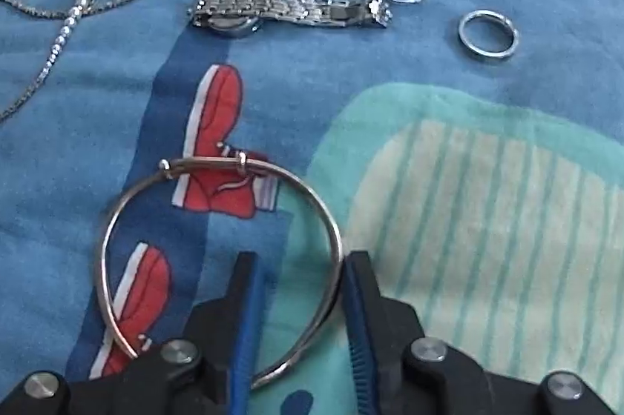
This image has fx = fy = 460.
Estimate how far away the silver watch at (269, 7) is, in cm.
16.5
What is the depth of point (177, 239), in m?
0.121
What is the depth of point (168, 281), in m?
0.116
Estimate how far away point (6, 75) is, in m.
0.168
